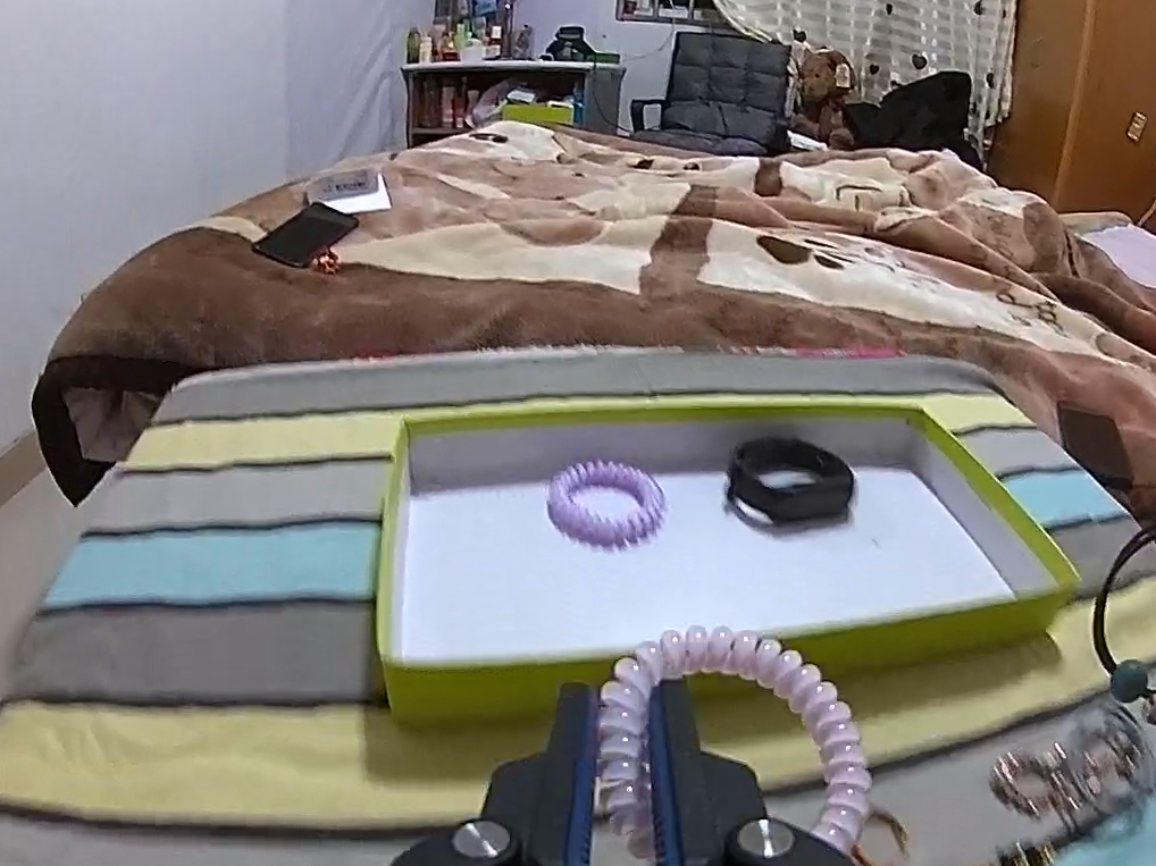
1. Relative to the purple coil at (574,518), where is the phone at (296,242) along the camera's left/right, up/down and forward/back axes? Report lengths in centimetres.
38 to the left; 34 up; 45 forward
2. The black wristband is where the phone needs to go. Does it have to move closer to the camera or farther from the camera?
closer
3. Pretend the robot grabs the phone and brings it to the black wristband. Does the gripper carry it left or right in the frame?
right
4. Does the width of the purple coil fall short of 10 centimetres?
yes
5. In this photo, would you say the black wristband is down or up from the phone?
down
